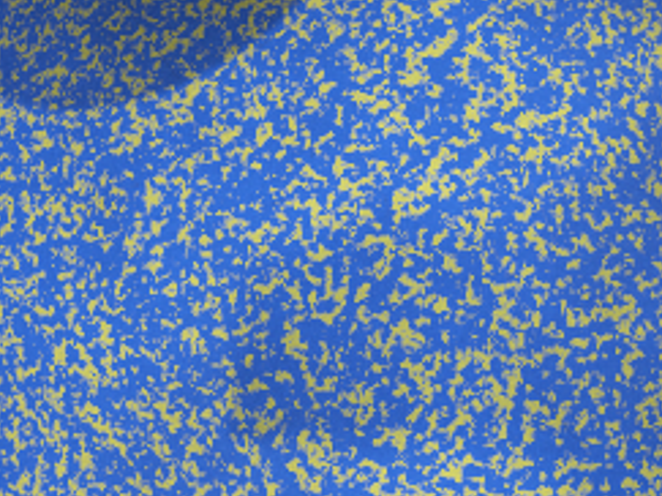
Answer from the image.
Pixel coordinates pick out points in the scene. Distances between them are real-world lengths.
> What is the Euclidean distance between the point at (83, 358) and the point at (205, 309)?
1.3 inches.
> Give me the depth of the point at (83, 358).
5.9 inches.
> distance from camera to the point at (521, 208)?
5.5 inches.
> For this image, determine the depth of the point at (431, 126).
5.7 inches.
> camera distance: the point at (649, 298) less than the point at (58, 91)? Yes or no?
Yes.
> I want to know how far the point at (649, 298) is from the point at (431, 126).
2.3 inches.
